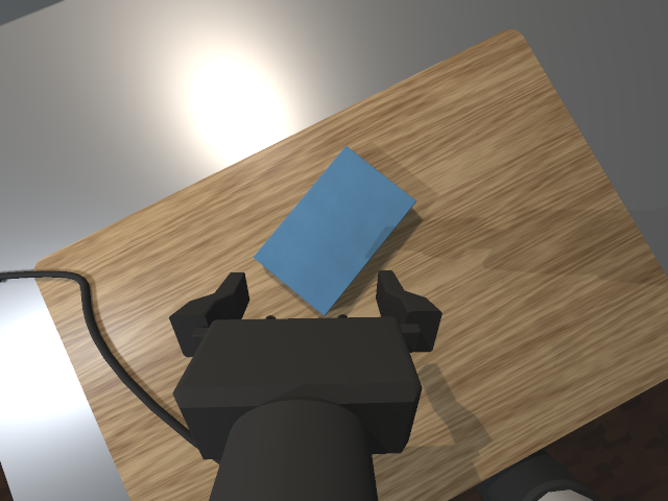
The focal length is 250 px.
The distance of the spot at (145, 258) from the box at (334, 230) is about 20 cm.
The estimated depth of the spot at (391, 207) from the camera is 24 cm.
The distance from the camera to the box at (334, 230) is 24 cm.
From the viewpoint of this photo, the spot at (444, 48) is 28 cm away.
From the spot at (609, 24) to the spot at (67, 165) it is 61 cm.
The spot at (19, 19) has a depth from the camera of 28 cm.
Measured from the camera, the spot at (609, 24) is 28 cm away.
